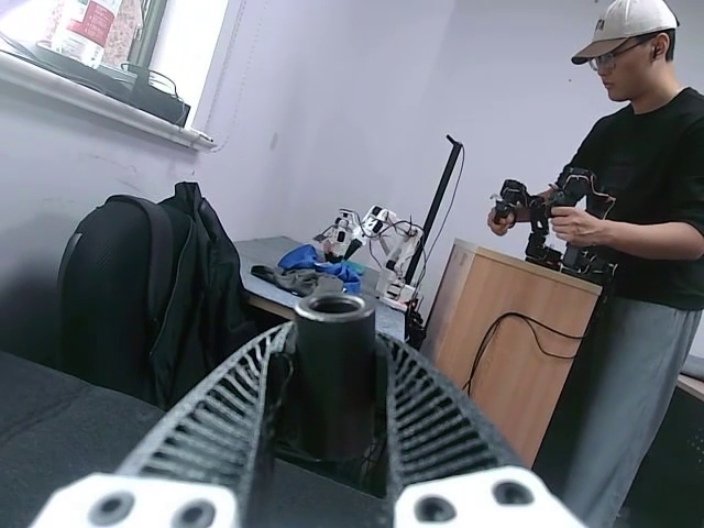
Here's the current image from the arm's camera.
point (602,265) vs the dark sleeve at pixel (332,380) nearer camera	dark sleeve at pixel (332,380)
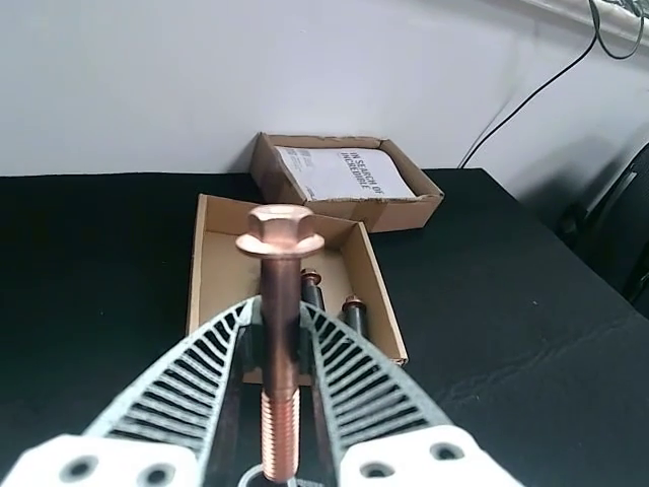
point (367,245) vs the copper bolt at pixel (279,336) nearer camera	copper bolt at pixel (279,336)
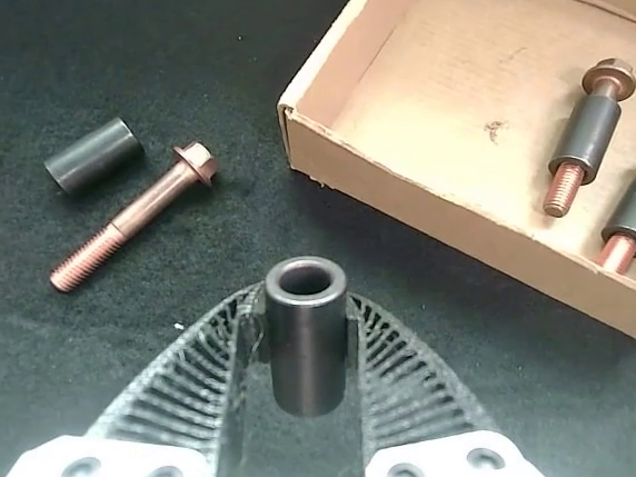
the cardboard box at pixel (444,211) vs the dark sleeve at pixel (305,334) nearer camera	dark sleeve
